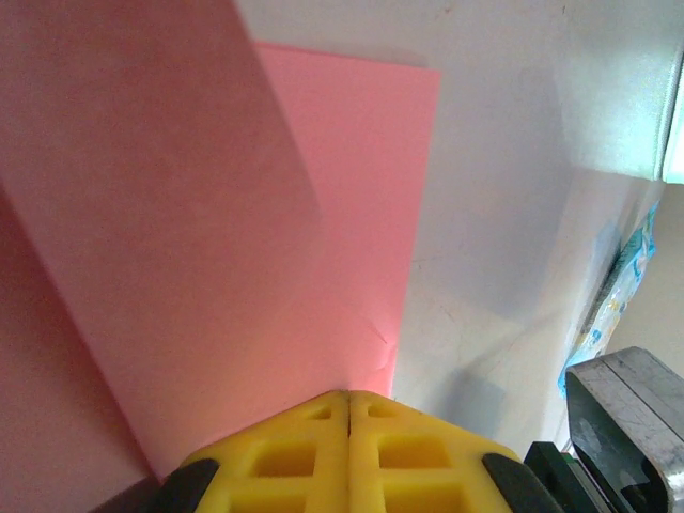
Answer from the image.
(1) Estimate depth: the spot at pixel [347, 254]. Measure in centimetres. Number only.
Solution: 8
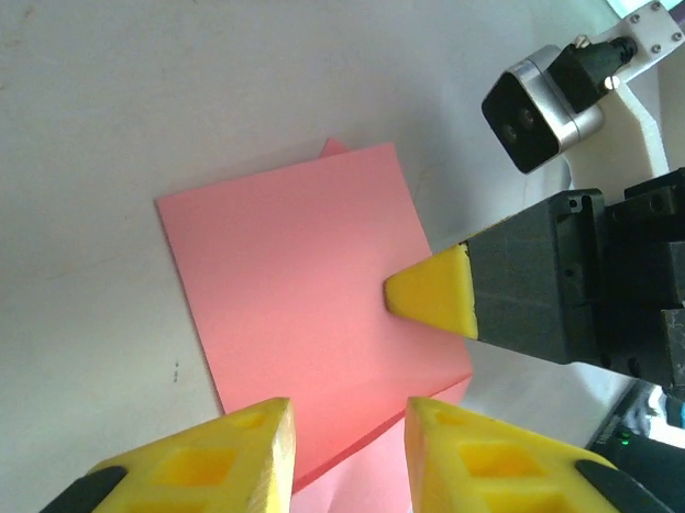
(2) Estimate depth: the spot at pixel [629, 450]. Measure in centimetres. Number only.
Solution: 37
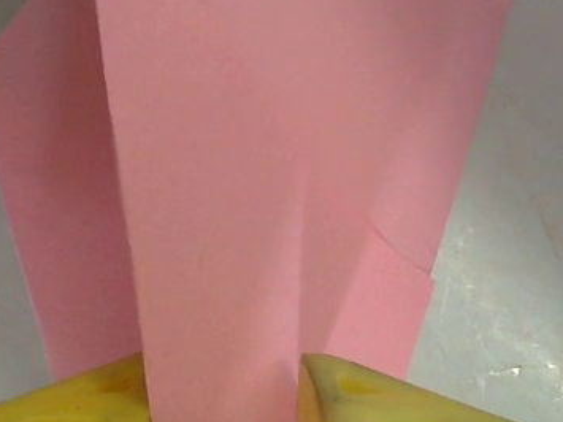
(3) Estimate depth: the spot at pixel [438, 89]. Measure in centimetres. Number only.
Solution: 14
